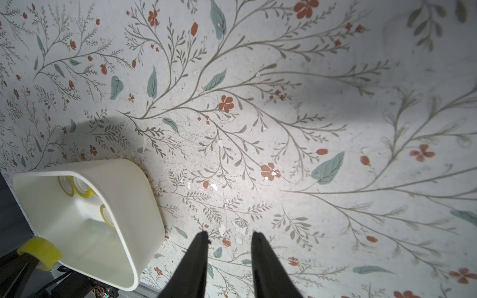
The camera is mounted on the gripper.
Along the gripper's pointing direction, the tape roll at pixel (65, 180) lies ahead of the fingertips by 0.173 m.
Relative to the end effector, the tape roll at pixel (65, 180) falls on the left.
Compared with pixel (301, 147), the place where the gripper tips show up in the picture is lower.
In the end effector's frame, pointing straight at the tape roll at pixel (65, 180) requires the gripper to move down.
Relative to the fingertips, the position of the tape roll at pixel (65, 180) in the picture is higher.
